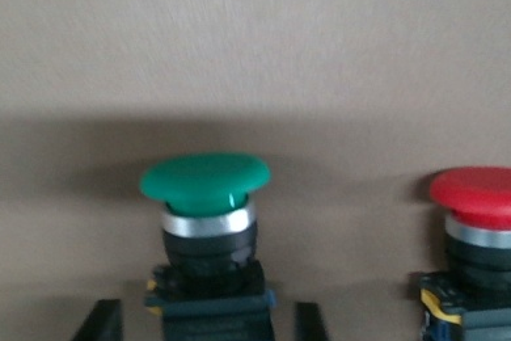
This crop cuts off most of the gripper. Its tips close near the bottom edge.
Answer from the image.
TCP delta to the green button at pixel (206, 281) (centimetres): left 0.1, then up 1.9, then back 0.6
